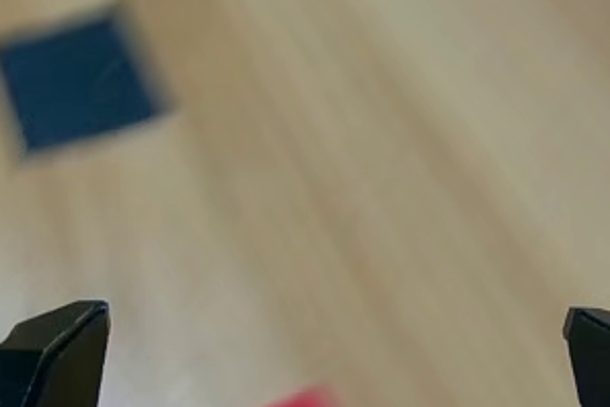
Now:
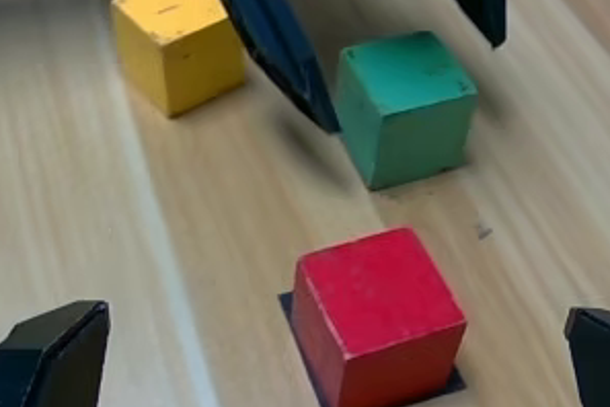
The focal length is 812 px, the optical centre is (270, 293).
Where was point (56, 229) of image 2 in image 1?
out of view
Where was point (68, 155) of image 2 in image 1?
out of view
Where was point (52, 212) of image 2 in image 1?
out of view
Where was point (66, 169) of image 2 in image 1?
out of view
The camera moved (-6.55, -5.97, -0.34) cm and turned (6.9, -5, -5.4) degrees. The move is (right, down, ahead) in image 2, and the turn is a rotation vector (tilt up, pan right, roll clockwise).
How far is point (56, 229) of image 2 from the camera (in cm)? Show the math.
In image 1: out of view, so can't triangulate
Estimated depth ≈ 30.5 cm
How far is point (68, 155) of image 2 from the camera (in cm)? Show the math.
In image 1: out of view, so can't triangulate
Estimated depth ≈ 32.7 cm
